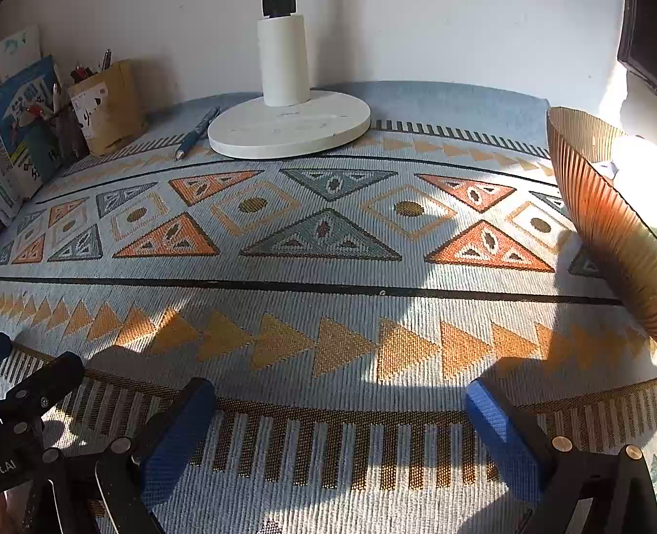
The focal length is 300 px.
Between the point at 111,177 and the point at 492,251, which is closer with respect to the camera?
the point at 492,251

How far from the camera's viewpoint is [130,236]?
18.1 centimetres

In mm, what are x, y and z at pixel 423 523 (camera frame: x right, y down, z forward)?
(33, 89, 72)

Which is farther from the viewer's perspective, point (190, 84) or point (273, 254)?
point (190, 84)

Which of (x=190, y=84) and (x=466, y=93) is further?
(x=190, y=84)

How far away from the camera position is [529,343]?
11.6 cm

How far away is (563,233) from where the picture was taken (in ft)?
0.552

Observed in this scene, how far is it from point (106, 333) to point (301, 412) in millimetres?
118

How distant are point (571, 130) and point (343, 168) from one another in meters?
0.205

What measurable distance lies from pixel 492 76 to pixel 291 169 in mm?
293

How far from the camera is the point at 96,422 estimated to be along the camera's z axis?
0.315 feet

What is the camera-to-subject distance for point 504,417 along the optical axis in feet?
0.230

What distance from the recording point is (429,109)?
293 millimetres

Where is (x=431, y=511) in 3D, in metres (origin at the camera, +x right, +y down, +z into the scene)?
(0.036, 0.086, 0.075)

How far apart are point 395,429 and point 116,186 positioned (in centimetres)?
31.0

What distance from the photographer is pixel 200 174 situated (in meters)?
0.226

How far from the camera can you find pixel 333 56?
0.972 ft
